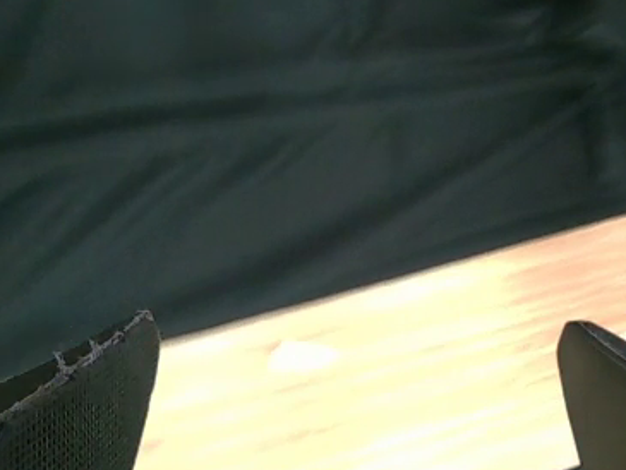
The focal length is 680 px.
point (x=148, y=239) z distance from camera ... 32.2 centimetres.
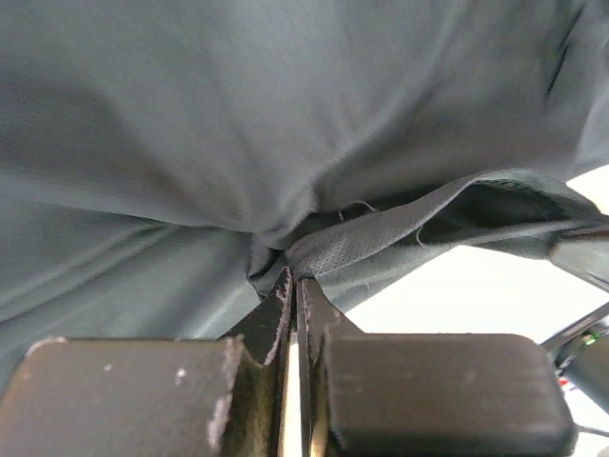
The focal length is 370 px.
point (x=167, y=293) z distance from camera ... 16.9 centimetres.
